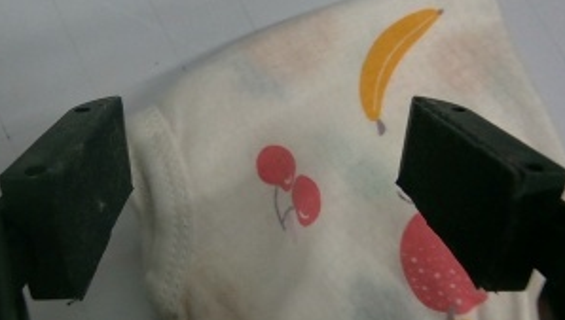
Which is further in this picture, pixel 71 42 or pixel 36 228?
pixel 71 42

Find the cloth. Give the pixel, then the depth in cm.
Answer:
[336,209], 13.0 cm

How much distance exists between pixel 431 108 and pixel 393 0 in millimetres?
63

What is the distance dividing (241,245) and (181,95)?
47mm

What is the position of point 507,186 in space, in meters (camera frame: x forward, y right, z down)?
(0.079, 0.041, 0.005)

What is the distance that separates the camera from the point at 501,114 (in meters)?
0.155

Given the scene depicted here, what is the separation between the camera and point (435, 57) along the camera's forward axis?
0.496ft

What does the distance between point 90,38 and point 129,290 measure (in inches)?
3.25

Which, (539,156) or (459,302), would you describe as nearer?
(539,156)

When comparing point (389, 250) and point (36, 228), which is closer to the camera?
point (36, 228)

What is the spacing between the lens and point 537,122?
16.1 centimetres

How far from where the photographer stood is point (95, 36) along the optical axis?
0.131 metres

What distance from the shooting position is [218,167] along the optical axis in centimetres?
11.8

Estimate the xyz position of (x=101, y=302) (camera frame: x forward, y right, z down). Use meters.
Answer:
(0.117, -0.053, 0.042)

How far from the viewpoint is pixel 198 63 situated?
0.140 m

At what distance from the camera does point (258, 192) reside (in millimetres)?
121

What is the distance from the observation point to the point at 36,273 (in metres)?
0.072

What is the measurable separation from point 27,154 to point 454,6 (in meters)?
0.146
